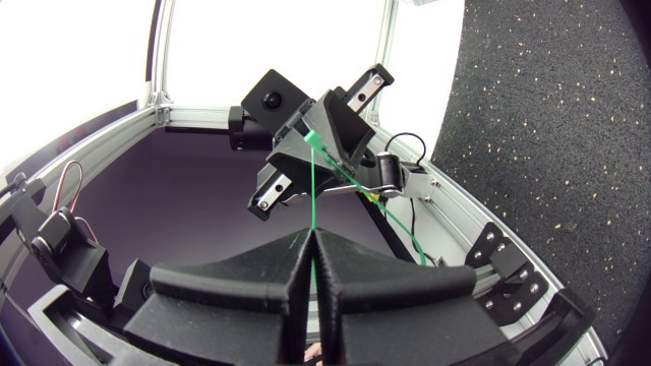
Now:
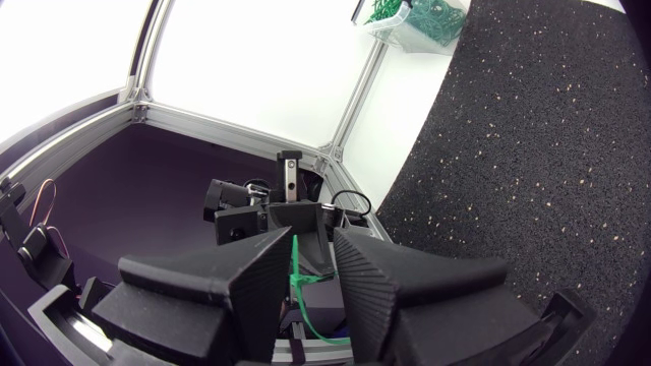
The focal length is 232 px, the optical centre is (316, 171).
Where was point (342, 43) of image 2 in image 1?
[353, 10]
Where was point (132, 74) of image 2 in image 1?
[148, 80]
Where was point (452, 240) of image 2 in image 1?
[517, 160]
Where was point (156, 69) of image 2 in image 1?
[171, 70]
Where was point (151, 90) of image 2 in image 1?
[169, 92]
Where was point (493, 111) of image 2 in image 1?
[518, 31]
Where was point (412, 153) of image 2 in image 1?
[453, 91]
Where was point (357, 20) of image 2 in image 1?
out of view
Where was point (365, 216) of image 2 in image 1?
[421, 162]
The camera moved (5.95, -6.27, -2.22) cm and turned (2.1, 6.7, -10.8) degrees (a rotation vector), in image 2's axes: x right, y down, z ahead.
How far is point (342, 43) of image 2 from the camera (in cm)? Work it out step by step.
Match in image 1: (353, 10)
Lens distortion: too large to triangulate
Estimated depth ≈ 69.8 cm
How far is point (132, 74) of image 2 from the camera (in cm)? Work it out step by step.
Match in image 1: (148, 80)
Lens distortion: too large to triangulate
Estimated depth ≈ 53.7 cm
